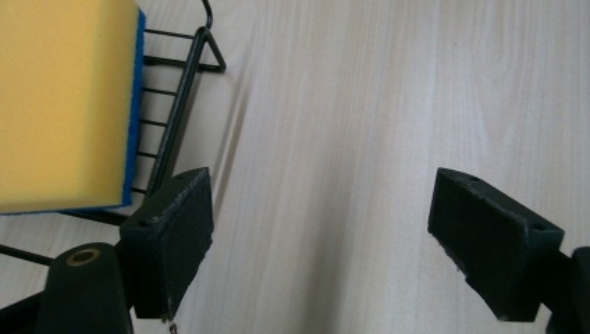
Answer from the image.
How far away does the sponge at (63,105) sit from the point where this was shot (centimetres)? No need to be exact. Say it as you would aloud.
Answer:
Twelve centimetres.
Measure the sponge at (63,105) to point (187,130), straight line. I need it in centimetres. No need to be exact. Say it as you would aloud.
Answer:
Seven centimetres.
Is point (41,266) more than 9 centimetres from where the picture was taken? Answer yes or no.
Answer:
Yes.
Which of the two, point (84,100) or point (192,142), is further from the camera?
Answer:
Point (192,142).
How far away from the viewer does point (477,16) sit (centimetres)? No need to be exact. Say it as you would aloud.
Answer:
Nineteen centimetres.
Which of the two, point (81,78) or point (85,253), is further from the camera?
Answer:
Point (81,78).
